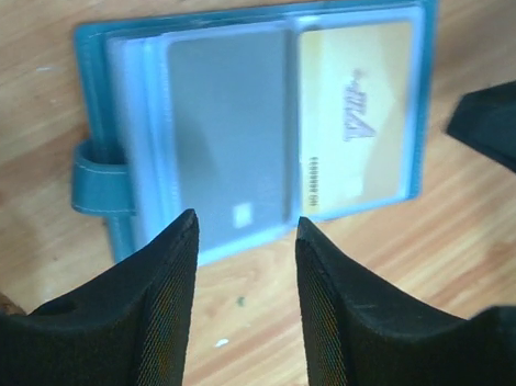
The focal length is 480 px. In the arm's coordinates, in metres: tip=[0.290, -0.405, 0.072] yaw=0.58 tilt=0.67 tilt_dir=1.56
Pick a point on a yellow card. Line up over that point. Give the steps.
Yellow card: at (356, 56)
Spot straight below the gripper: (203, 181)
Error right in the picture ~ 0.071 m
Error up in the picture ~ 0.046 m
Picture right, in the arm's axes = (cos(yaw), sin(yaw)) = (cos(0.58), sin(0.58)) = (0.836, 0.548)
Picture up, in the arm's axes = (-sin(yaw), cos(yaw)) = (-0.548, 0.836)
Move = error right * picture right + error up * picture up = 0.071 * (0.836, 0.548) + 0.046 * (-0.548, 0.836) = (0.034, 0.077) m
Goal = tip + move = (0.290, -0.405) + (0.034, 0.077) = (0.324, -0.328) m
Length of the move = sqrt(0.034**2 + 0.077**2) = 0.084 m
Lined up to begin with (within 0.02 m)? 0.084 >= 0.02, so no
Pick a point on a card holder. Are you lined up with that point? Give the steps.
Card holder: at (233, 94)
Spot straight below the gripper: (203, 181)
Error right in the picture ~ 0.012 m
Error up in the picture ~ 0.034 m
Picture right, in the arm's axes = (cos(yaw), sin(yaw)) = (cos(0.58), sin(0.58)) = (0.836, 0.548)
Picture up, in the arm's axes = (-sin(yaw), cos(yaw)) = (-0.548, 0.836)
Move = error right * picture right + error up * picture up = 0.012 * (0.836, 0.548) + 0.034 * (-0.548, 0.836) = (-0.009, 0.035) m
Goal = tip + move = (0.290, -0.405) + (-0.009, 0.035) = (0.281, -0.370) m
Length of the move = sqrt((-0.009)**2 + 0.035**2) = 0.036 m
Lined up (within 0.02 m)? 0.036 >= 0.02, so no
